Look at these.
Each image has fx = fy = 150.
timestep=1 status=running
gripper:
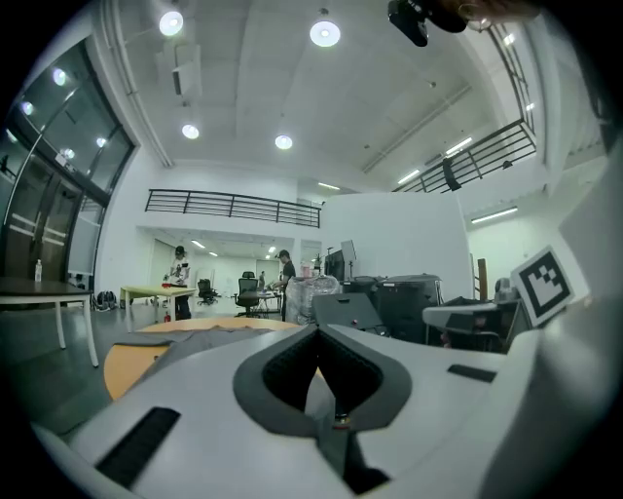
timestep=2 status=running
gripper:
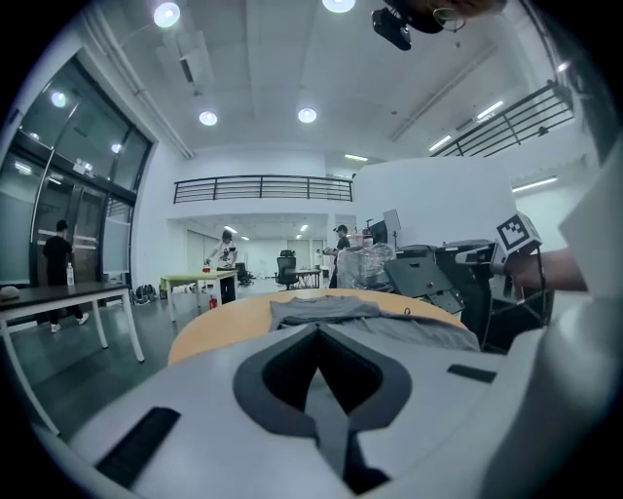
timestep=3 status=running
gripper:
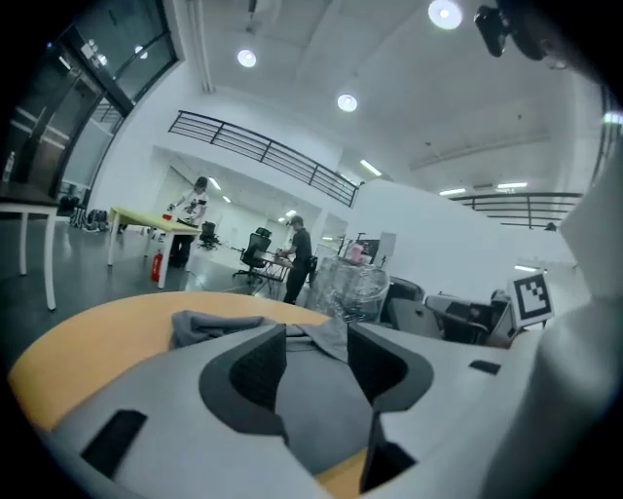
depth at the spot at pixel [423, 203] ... 2.31 m
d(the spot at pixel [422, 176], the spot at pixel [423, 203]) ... 4.81 m
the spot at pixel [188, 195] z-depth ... 1.99 m
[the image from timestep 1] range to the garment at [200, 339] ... 0.53 m
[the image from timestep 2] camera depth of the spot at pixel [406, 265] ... 0.97 m
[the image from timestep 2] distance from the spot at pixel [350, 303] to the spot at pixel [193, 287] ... 6.00 m
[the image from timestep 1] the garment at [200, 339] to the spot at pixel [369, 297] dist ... 1.76 m
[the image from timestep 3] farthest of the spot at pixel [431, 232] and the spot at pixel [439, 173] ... the spot at pixel [439, 173]
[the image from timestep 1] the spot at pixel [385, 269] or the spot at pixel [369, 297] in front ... the spot at pixel [369, 297]
